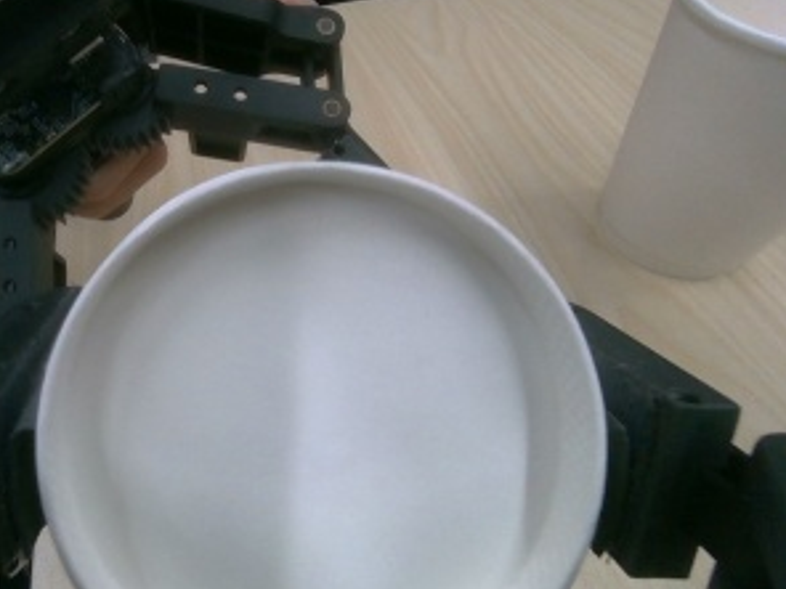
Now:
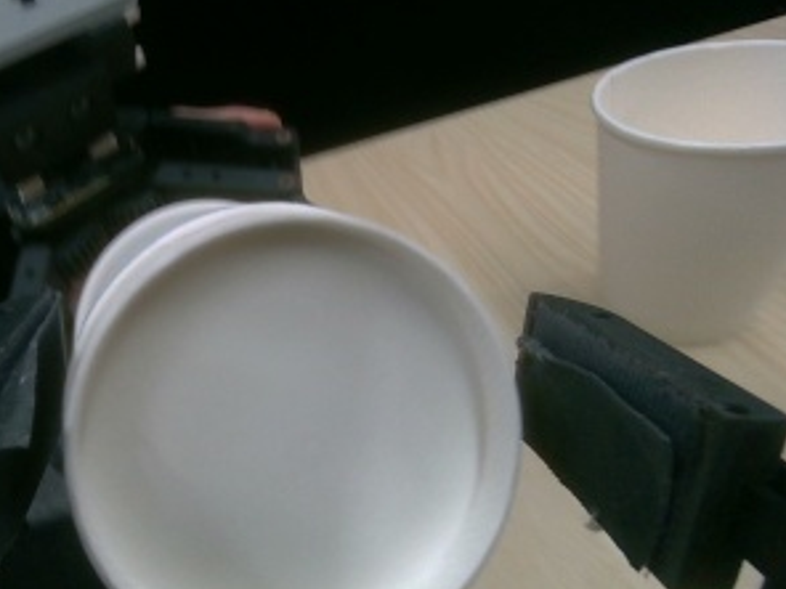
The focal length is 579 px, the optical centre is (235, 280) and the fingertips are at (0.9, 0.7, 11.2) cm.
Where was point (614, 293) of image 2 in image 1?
[618, 213]
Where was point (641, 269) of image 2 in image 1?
[661, 190]
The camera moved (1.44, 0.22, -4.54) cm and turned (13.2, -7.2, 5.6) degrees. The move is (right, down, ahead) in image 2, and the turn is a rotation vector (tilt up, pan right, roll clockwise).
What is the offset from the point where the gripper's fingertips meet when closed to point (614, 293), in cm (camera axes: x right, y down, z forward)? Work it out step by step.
Same point in image 1: (618, 213)
Lens distortion: small
Corrected for the turn = (618, 213) rotated by (-13.2, 7.2, -5.6) degrees = (726, 303)
Shift in x = 726 − 614 = 112 px
Pixels from centre = 726 − 235 = 491 px
Depth = (focal length × move right − pixels from centre × move ahead) ÷ shift = (579 × 1.44 − 491 × (-4.54)) ÷ 112 = (833.76 − (-2229.14)) ÷ 112 = 3062.9 ÷ 112 = 27.3 cm
Right of the camera ≈ 18.1 cm
Down from the camera ≈ 0.6 cm
From the fingertips = (right, down, depth) − fingertips = (18.1, 0.6, 27.3) − (0.9, 0.7, 11.2) = (17.2, -0.1, 16.1) cm
Between the fingers? no
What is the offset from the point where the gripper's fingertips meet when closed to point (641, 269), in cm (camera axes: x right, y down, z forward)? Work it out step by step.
Same point in image 1: (661, 190)
Lens distortion: small
Corrected for the turn = (661, 190) rotated by (-13.2, 7.2, -5.6) degrees = (770, 273)
Shift in x = 770 − 641 = 129 px
Pixels from centre = 770 − 235 = 535 px
Depth = (focal length × move right − pixels from centre × move ahead) ÷ shift = (579 × 1.44 − 535 × (-4.54)) ÷ 129 = (833.76 − (-2428.9)) ÷ 129 = 3262.66 ÷ 129 = 25.3 cm
Right of the camera ≈ 17.9 cm
Down from the camera ≈ -0.5 cm
From the fingertips = (right, down, depth) − fingertips = (17.9, -0.5, 25.3) − (0.9, 0.7, 11.2) = (17.0, -1.2, 14.1) cm
Between the fingers? no
